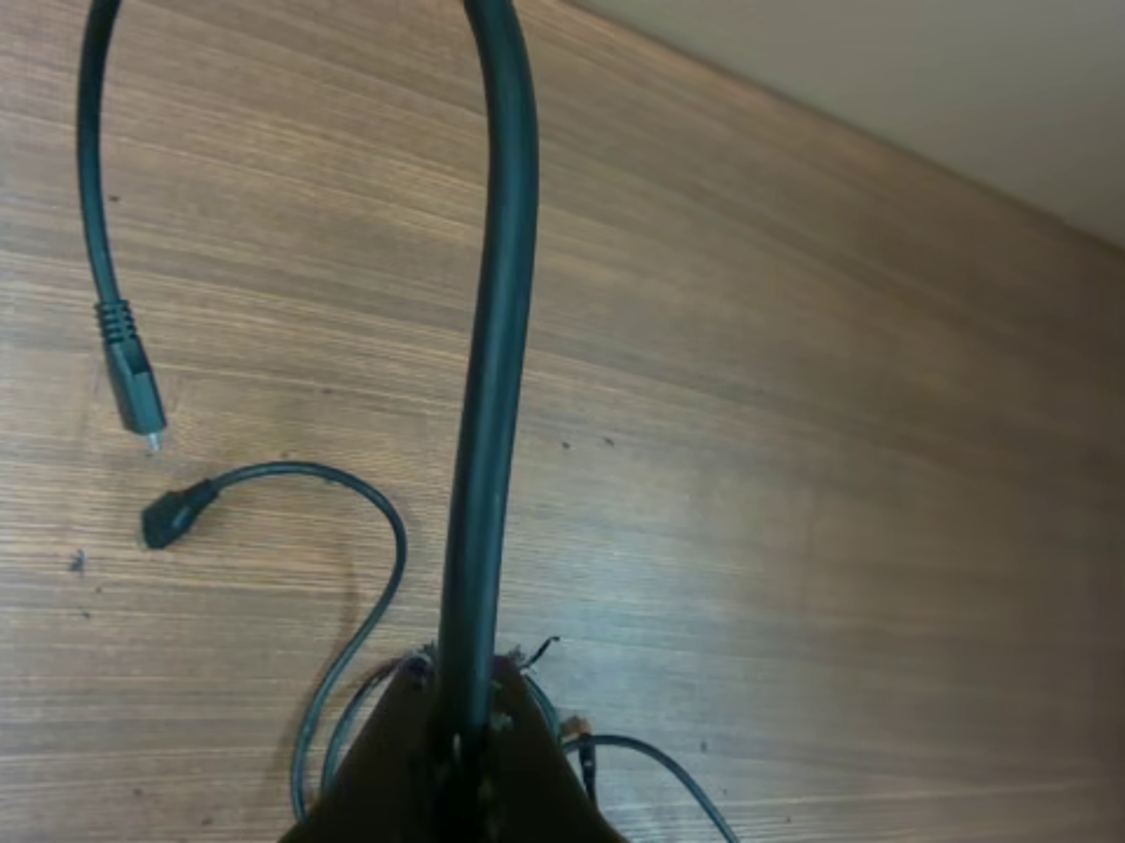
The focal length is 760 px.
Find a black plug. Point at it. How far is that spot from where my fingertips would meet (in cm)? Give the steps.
Where the fingertips would meet: at (458, 692), depth ≈ 9.5 cm
Black plug: at (169, 516), depth ≈ 36.0 cm
Ahead = object depth - fingertip depth = 36.0 - 9.5 = 26.5 cm
Right of the fingertips ≈ -13.9 cm
Down from the fingertips ≈ 1.0 cm
Total distance = sqrt(ahead^2 + right^2 + down^2) = sqrt(26.5^2 + (-13.9)^2 + 1.0^2) = 29.9 cm
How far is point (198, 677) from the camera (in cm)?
37.2
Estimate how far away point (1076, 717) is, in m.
0.668
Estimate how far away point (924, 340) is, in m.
0.615
